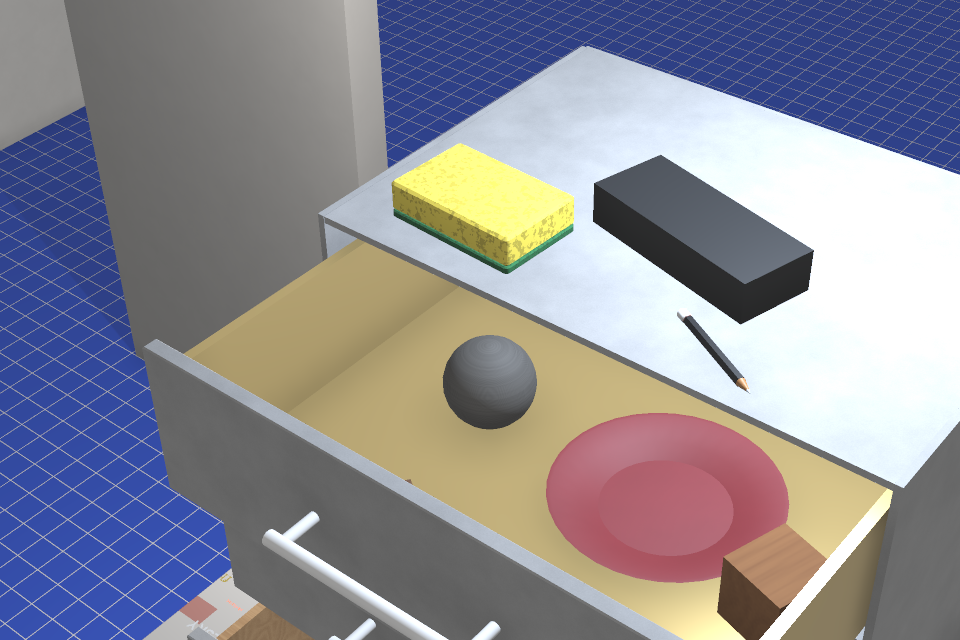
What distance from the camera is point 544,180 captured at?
3.599 ft

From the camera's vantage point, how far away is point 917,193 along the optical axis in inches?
42.28

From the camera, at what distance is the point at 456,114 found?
388.8cm

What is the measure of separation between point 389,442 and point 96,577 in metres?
1.721

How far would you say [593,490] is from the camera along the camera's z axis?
1.019 m

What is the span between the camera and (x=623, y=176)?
1040 mm

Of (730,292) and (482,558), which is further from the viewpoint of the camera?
(730,292)

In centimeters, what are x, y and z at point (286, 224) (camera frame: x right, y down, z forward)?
(-32.5, -16.0, 253.7)

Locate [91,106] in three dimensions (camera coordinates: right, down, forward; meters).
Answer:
(-0.708, -0.389, 2.750)

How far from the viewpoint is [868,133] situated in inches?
148.59

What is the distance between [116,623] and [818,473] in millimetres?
1787

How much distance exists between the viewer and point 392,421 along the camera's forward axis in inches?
42.84

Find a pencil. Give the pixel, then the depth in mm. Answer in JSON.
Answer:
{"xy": [712, 349], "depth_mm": 929}

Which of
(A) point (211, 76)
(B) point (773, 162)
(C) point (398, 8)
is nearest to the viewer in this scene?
(B) point (773, 162)

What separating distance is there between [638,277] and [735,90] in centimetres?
306.7

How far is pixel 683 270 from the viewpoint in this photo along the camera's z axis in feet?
3.237

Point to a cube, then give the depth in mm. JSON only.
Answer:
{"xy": [765, 579], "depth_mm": 895}

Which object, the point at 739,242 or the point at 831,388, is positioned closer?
the point at 831,388

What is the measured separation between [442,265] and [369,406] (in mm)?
143
